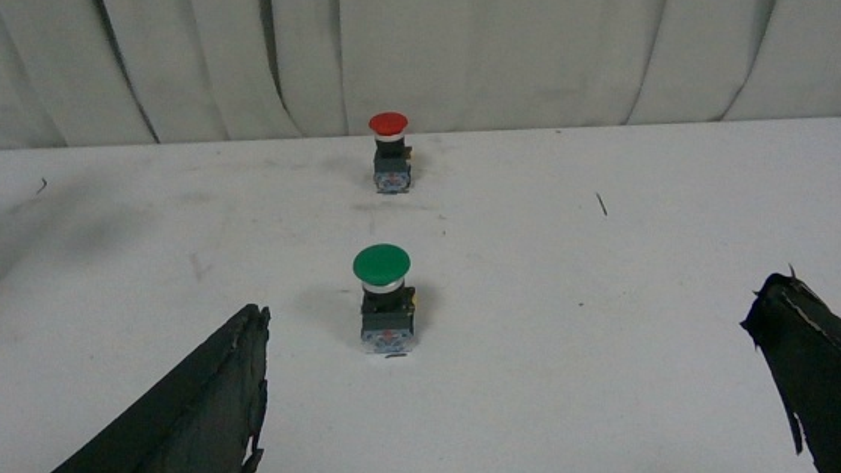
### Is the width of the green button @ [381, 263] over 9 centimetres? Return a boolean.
false

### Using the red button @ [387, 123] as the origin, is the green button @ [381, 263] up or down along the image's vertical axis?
down

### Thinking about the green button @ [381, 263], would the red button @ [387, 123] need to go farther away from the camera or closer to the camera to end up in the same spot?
closer

